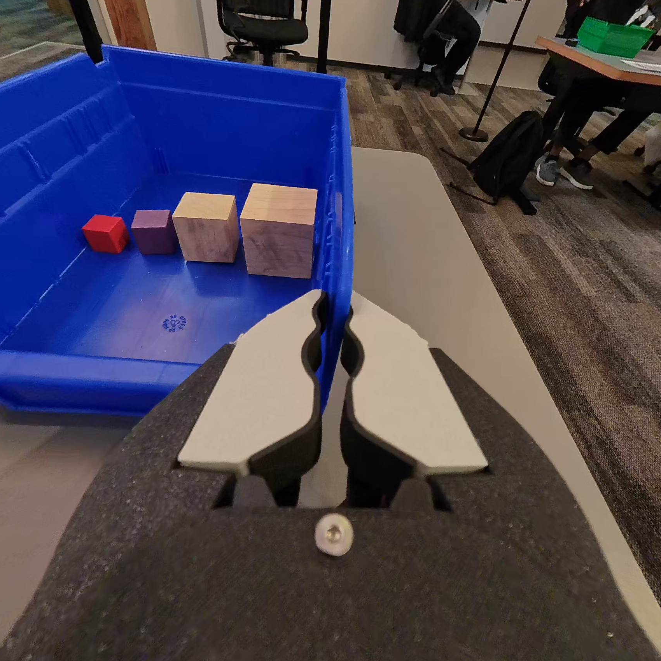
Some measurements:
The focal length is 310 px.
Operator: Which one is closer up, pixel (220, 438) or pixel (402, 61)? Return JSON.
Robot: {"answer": "pixel (220, 438)"}
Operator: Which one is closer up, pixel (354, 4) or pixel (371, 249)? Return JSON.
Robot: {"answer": "pixel (371, 249)"}
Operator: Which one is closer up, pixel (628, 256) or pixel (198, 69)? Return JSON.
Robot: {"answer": "pixel (198, 69)"}
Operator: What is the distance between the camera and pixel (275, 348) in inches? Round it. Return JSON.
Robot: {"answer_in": 4}
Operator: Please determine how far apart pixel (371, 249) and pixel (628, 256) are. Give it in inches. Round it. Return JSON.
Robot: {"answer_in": 83}
